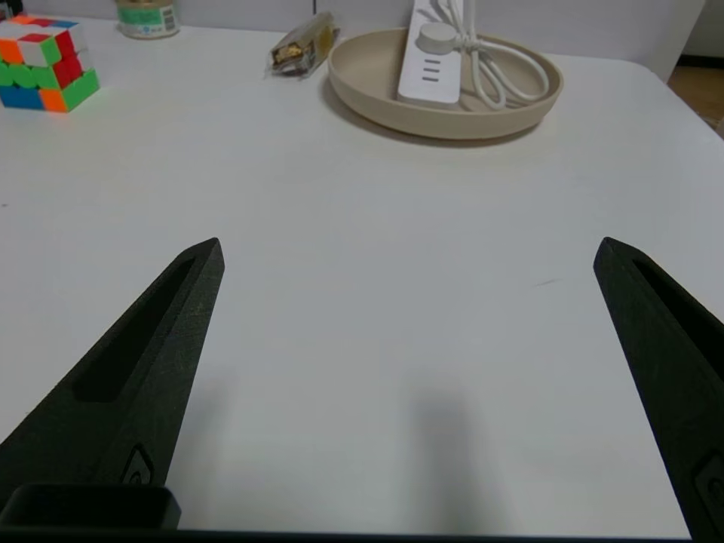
From the camera, how far is the point at (274, 400)? Reply in plain English. About 9 inches.
From the camera, how far is the point at (257, 452)? Reply in plain English. About 8 inches.
From the camera, how far is the strip at pixel (431, 56)? Reply in plain English. About 17 inches.
